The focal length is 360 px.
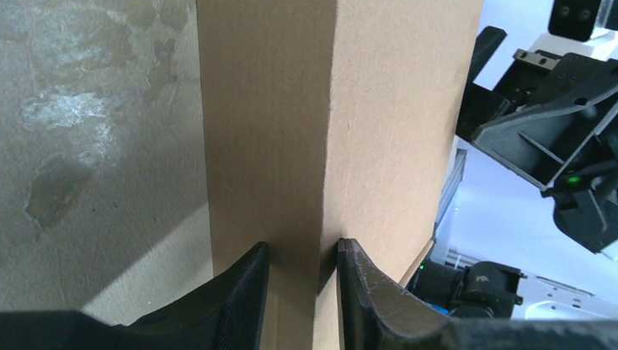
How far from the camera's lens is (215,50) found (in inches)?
5.22

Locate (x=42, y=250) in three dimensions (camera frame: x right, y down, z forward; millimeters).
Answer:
(-79, 22, 109)

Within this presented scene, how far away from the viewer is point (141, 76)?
4.81 inches

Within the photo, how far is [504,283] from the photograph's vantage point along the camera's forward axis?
1.569ft

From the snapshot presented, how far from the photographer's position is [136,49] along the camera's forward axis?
0.389 feet

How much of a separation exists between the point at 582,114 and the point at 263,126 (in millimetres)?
242

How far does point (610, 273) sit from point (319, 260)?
830 millimetres

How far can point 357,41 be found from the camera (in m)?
0.116

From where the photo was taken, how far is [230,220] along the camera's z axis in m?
0.156

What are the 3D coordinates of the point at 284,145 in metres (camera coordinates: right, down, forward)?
(-0.008, -0.010, 0.126)

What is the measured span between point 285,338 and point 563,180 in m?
0.317

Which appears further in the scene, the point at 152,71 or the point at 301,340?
the point at 301,340

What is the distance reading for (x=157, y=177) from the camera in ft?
0.448

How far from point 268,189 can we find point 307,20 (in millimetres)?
61

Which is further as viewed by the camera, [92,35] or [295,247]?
[295,247]

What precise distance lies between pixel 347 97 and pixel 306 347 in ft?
0.344

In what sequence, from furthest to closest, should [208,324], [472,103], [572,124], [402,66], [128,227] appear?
[472,103], [572,124], [402,66], [128,227], [208,324]

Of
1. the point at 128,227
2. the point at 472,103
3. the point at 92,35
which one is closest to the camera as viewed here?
the point at 92,35

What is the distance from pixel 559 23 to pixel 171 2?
32.4 centimetres

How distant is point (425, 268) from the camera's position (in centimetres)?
52.8

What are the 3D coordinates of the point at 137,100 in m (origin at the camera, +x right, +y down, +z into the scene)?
(-0.057, -0.025, 0.123)

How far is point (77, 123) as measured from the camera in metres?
0.109

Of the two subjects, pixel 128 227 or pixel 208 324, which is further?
pixel 128 227
